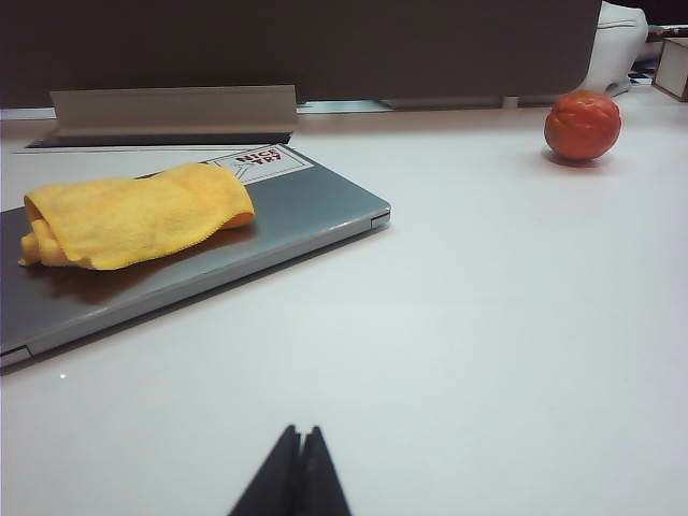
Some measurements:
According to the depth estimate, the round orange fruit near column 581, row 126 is 0.517 metres from the camera.
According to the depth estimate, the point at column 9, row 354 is 0.304 metres from the camera.
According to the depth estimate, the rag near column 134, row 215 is 0.370 metres from the camera.
